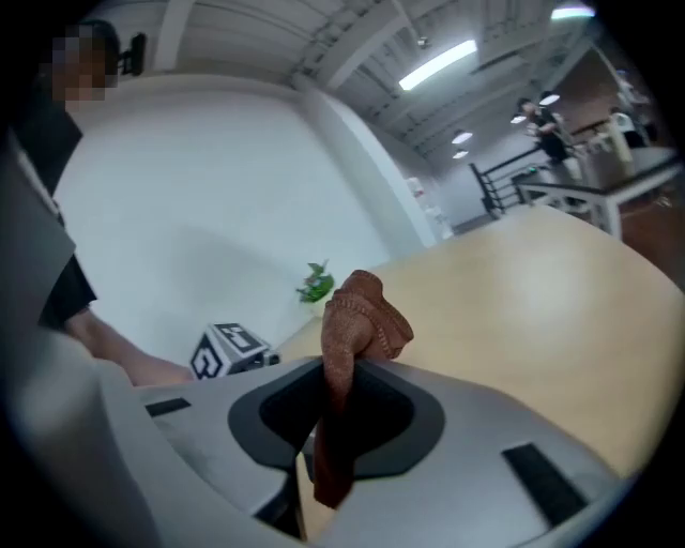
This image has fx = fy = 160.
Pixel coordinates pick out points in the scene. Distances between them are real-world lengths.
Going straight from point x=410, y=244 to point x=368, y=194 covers 2 ft.
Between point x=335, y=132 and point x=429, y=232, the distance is 5 ft.
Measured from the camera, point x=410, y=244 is 4 ft away.
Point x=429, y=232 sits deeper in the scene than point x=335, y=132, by 1 ft.
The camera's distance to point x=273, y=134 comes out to 3 ft.
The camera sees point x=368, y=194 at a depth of 4 ft.
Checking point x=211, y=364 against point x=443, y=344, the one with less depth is point x=211, y=364.
